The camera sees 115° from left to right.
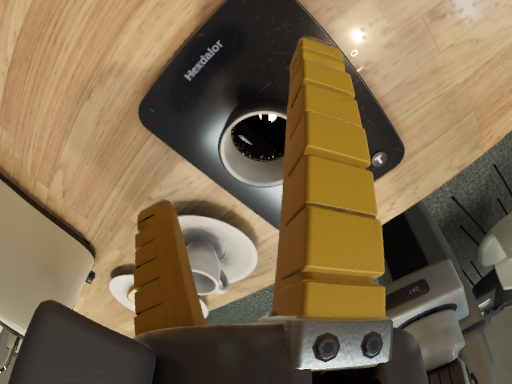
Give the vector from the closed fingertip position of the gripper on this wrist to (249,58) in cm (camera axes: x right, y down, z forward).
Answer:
(-1.2, -9.8, 3.8)

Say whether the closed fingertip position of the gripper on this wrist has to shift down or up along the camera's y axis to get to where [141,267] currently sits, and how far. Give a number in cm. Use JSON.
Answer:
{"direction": "down", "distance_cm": 3.9}

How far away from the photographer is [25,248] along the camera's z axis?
0.253 meters

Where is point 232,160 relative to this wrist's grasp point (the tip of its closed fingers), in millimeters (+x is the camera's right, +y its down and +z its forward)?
(-24, -18, 42)

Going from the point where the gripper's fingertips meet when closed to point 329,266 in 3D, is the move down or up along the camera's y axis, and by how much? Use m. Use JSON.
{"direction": "down", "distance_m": 0.017}

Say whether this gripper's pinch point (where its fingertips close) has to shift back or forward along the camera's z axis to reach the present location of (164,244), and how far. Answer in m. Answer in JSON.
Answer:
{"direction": "back", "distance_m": 0.027}

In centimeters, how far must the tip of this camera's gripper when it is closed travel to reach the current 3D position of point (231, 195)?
15.1

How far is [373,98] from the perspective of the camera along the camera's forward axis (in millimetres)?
194

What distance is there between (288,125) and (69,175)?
0.321 meters

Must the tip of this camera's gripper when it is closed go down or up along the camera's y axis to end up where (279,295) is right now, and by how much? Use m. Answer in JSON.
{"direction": "down", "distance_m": 0.026}

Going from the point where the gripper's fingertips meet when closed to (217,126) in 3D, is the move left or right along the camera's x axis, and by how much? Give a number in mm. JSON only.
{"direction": "left", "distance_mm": 40}

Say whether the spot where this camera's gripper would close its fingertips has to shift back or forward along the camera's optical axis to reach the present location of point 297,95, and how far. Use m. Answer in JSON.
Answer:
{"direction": "back", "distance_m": 0.069}

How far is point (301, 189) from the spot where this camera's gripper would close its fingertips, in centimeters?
9.1

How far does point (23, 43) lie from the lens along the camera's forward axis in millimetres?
162

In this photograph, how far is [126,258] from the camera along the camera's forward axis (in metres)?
0.378

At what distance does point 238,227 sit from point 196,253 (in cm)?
6.2

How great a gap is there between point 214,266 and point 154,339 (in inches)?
10.50

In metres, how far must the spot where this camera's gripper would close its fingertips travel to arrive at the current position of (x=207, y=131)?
0.105

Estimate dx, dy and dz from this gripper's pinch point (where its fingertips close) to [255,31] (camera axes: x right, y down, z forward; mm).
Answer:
(-7, -115, 24)

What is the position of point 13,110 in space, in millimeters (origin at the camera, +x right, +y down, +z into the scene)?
(-309, -104, 209)
